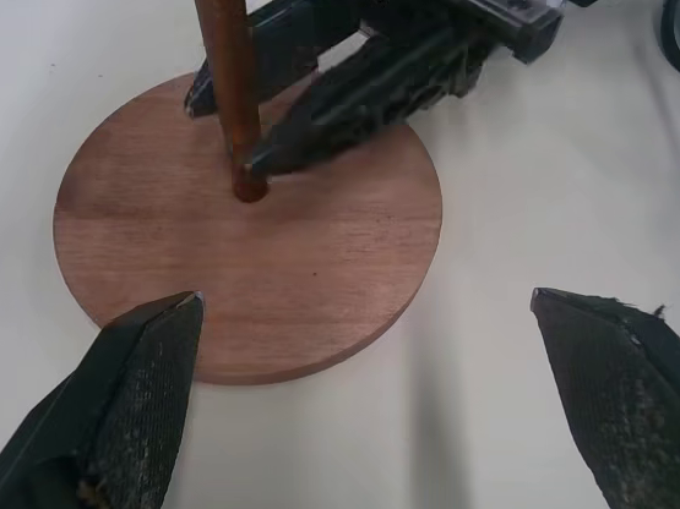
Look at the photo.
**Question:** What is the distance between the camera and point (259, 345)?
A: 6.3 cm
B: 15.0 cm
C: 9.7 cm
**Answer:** B

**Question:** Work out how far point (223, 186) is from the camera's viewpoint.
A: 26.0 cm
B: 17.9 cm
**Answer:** B

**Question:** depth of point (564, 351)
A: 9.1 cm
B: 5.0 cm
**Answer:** A

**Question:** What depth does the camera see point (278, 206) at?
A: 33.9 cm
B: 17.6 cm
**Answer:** B

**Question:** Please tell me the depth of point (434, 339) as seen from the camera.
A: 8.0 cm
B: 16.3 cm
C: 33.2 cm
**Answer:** B

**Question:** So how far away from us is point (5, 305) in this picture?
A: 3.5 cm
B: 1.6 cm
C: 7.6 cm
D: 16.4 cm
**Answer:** D

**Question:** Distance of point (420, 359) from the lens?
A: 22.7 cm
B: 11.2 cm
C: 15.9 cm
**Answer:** C

